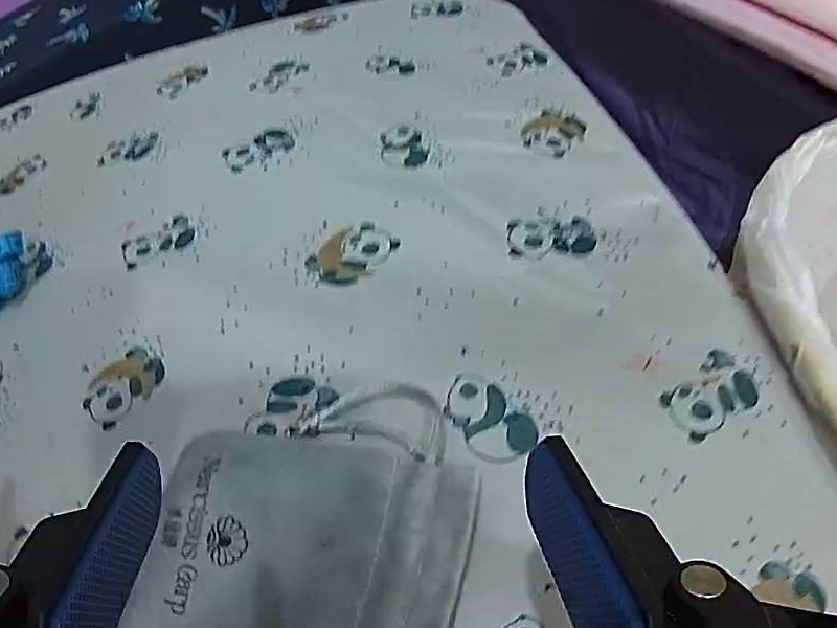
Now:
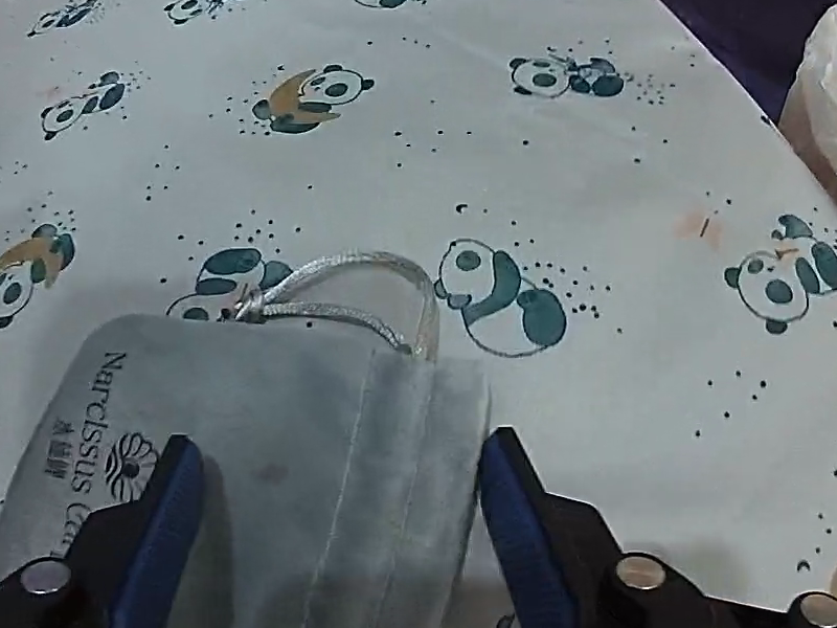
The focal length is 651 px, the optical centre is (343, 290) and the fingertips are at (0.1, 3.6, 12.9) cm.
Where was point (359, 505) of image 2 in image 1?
[388, 564]
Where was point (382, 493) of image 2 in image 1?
[404, 556]
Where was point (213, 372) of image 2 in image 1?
[283, 472]
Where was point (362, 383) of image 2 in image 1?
[390, 480]
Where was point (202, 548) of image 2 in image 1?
[277, 592]
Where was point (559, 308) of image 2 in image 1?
[533, 425]
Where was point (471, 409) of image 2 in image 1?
[465, 500]
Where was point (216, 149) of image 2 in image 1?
[276, 295]
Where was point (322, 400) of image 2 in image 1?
[361, 492]
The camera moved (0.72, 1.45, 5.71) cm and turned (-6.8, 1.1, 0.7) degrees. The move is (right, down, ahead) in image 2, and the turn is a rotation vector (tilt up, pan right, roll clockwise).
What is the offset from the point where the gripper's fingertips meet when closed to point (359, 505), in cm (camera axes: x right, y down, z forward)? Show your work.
In image 1: (388, 564)
Lens distortion: too large to triangulate
Depth by eye ≈ 11.1 cm
Right of the camera = (x - centre x) × depth / focal length = (359 - 343) × 11.1 / 651 = 0.3 cm
Down from the camera = (y - centre y) × depth / focal length = (505 - 290) × 11.1 / 651 = 3.7 cm
Offset = (right, down, depth) - fingertips = (0.3, 3.7, 11.1) - (0.1, 3.6, 12.9) = (0.2, 0.1, -1.8) cm
Is that point where the fingertips would close? yes
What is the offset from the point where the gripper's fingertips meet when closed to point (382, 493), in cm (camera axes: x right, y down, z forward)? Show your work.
In image 1: (404, 556)
Lens distortion: too large to triangulate
Depth by eye ≈ 11.2 cm
Right of the camera = (x - centre x) × depth / focal length = (382 - 343) × 11.2 / 651 = 0.7 cm
Down from the camera = (y - centre y) × depth / focal length = (493 - 290) × 11.2 / 651 = 3.5 cm
Offset = (right, down, depth) - fingertips = (0.7, 3.5, 11.2) - (0.1, 3.6, 12.9) = (0.6, -0.1, -1.7) cm
Is that point where the fingertips would close? yes
